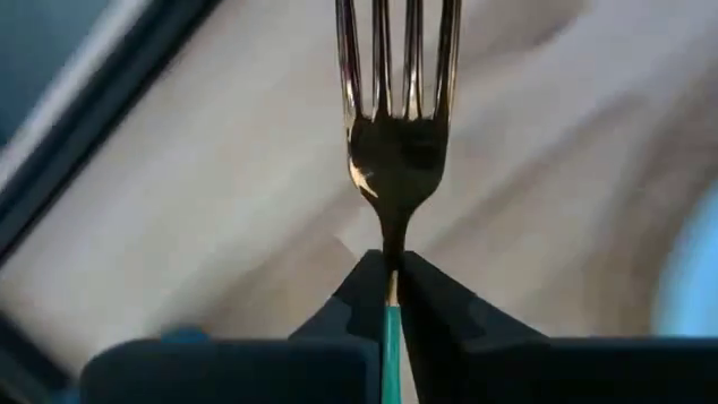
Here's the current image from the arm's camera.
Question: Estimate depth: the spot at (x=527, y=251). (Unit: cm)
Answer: 22.9 cm

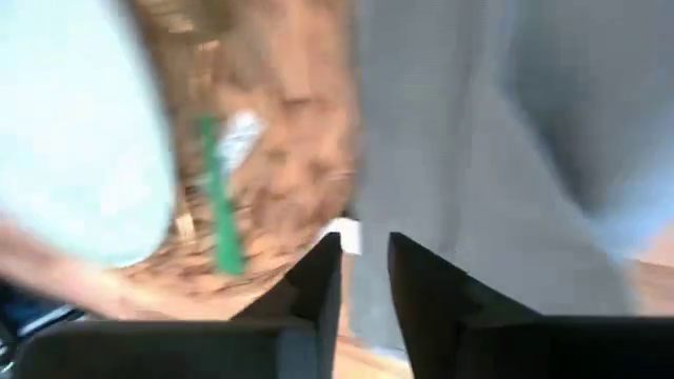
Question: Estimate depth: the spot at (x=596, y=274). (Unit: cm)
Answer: 14.7 cm

